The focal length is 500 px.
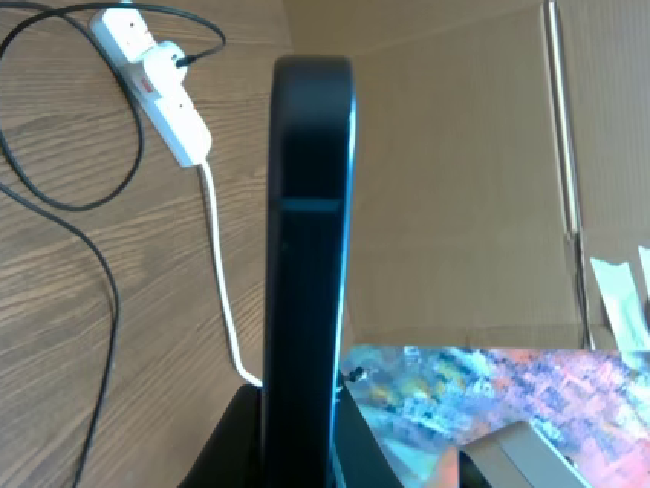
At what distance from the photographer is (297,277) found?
63 millimetres

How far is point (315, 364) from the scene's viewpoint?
66mm

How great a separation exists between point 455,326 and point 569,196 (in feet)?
1.068

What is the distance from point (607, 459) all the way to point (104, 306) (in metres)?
1.001

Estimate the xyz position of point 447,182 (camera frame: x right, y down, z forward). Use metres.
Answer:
(0.225, -0.115, 0.954)

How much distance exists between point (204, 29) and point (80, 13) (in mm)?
229

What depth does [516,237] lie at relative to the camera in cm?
94.3

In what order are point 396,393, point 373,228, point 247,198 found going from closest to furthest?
point 247,198 → point 373,228 → point 396,393

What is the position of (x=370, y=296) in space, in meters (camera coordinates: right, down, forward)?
(0.095, 0.111, 1.084)

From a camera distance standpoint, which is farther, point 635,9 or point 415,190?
point 415,190

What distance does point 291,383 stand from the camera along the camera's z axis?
0.066m

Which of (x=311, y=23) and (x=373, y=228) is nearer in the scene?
(x=311, y=23)

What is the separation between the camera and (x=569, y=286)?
37.01 inches

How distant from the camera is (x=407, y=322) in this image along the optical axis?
3.511 feet

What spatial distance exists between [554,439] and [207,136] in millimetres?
910

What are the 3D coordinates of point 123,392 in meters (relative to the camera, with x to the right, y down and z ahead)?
(-0.216, 0.159, 0.513)

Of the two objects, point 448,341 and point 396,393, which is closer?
point 448,341

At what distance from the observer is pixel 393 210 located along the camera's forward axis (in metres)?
1.005

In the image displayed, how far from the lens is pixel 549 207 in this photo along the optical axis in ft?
2.984

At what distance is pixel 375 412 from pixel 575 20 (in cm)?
87.8

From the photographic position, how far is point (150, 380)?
1.810ft

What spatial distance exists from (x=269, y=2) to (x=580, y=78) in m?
0.542

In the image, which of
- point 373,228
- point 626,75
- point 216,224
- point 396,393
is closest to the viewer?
point 216,224
